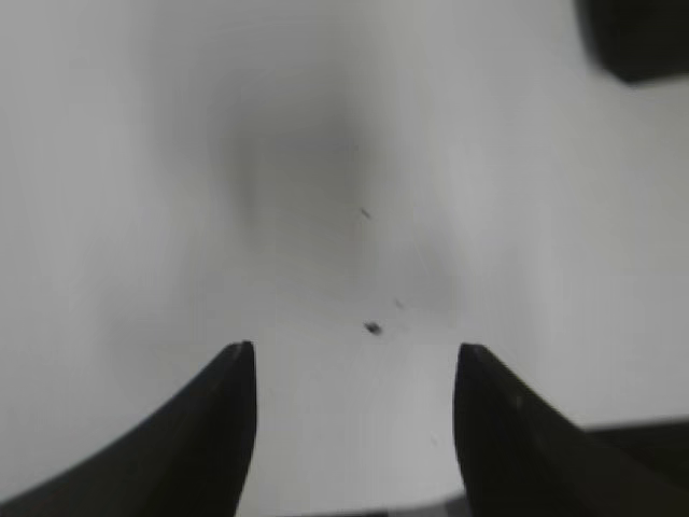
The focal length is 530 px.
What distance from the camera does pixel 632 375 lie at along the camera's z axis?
180mm

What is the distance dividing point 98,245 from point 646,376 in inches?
7.45

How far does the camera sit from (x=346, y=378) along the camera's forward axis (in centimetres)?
18.3

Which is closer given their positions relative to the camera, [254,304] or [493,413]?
[493,413]

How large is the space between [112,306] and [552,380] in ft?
0.497

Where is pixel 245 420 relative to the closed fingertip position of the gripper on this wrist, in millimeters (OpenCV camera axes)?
(-23, 2, -11)

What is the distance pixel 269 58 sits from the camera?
0.171 m

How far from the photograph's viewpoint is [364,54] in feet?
0.560

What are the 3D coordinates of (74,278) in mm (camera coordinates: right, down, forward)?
(-91, 13, 180)

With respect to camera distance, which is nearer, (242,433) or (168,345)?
(242,433)

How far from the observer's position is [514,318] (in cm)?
17.9

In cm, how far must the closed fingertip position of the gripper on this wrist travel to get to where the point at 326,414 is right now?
6.9

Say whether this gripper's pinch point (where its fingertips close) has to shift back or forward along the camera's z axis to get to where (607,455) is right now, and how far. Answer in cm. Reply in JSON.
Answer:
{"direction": "back", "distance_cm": 4.3}

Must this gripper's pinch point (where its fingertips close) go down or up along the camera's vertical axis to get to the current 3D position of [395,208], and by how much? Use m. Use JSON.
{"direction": "up", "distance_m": 0.046}

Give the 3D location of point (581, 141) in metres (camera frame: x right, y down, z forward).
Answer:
(0.077, -0.032, 0.173)

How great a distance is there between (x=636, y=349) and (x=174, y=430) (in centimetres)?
15.8

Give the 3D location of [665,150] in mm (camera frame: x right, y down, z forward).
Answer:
(104, -29, 173)

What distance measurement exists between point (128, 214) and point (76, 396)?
0.067m

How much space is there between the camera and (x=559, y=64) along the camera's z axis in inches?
6.70

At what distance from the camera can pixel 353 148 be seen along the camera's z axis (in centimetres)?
17.4

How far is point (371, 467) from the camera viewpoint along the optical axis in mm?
185

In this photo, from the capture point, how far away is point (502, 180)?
0.174 m

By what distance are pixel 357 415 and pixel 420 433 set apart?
0.074 ft
